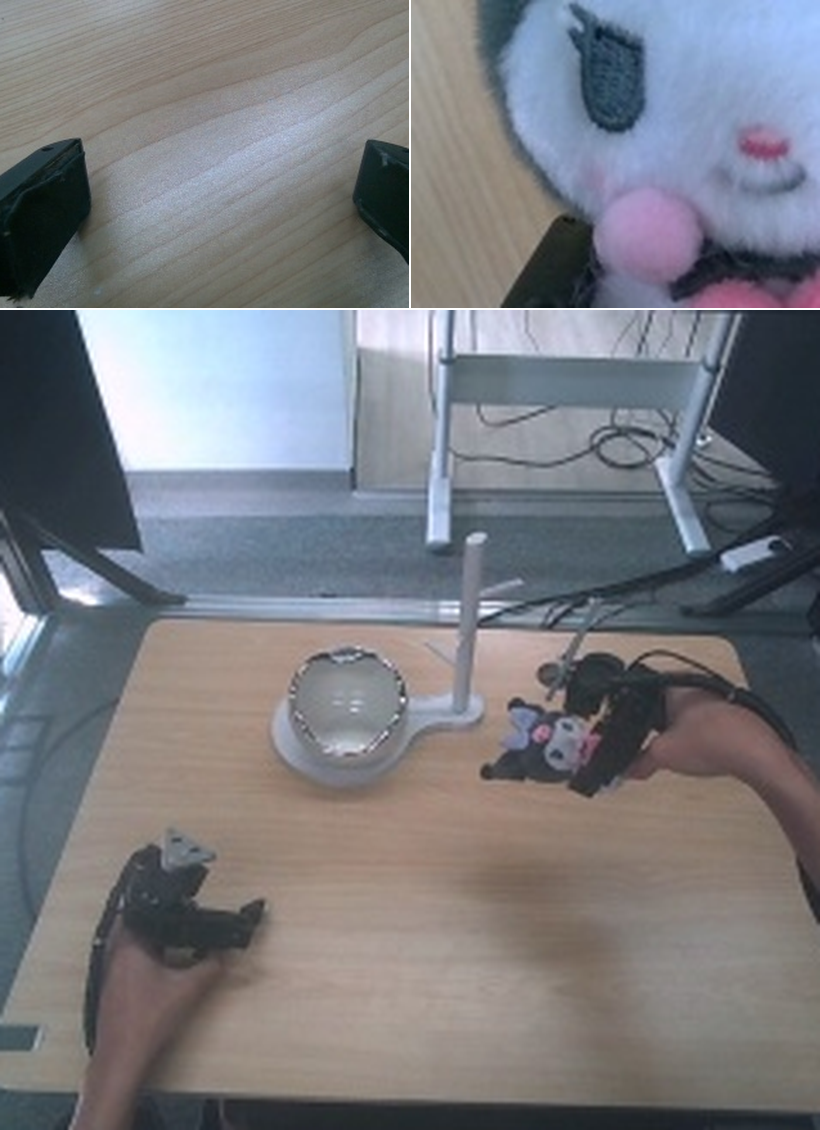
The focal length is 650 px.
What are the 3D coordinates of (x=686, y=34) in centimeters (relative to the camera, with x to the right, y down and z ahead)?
(0.7, -1.2, 6.5)

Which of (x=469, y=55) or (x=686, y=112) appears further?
(x=469, y=55)

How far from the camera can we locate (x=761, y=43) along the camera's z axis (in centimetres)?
6.4

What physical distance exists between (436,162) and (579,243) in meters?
0.18

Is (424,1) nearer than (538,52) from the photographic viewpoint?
No

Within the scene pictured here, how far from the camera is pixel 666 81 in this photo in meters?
0.07

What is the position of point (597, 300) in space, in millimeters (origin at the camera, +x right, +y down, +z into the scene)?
(-2, 18, 80)

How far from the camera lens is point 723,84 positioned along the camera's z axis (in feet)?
0.21

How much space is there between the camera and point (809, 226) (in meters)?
0.07

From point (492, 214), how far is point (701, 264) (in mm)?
188

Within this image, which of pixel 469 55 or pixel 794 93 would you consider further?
pixel 469 55

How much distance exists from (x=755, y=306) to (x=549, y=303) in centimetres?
2.3

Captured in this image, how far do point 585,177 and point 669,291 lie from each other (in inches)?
0.65

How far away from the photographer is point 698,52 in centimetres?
6.5

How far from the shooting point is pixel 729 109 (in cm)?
6.6

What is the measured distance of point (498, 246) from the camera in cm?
25.3

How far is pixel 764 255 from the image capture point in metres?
0.07

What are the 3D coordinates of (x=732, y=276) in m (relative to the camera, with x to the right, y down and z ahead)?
(0.013, 0.014, 0.073)

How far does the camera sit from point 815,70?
0.207ft

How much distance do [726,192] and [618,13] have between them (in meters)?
0.02
